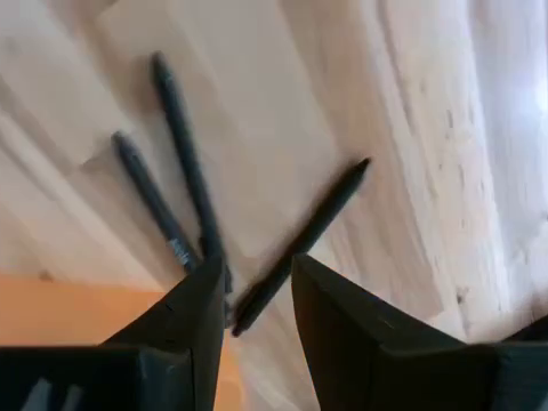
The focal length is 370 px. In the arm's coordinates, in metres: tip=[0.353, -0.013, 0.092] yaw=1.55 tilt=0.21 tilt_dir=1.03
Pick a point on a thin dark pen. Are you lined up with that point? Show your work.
Thin dark pen: at (264, 290)
Where the gripper would land: (210, 157)
Gap right in the image ≈ 0.035 m
Gap up in the image ≈ -0.095 m
Image right, in the arm's axes = (cos(yaw), sin(yaw)) = (cos(1.55), sin(1.55)) = (0.021, 1.000)
Image up, in the arm's axes = (-sin(yaw), cos(yaw)) = (-1.000, 0.021)
Move = gap right × image right + gap up × image up = 0.035 × (0.021, 1.000) + (-0.095) × (-1.000, 0.021) = (0.096, 0.033) m
New position = tip + move = (0.353, -0.013) + (0.096, 0.033) = (0.449, 0.020) m
Distance to move = √(0.096² + 0.033²) = 0.102 m
Lined up (within 0.02 m)? 0.102 ≥ 0.02, so no
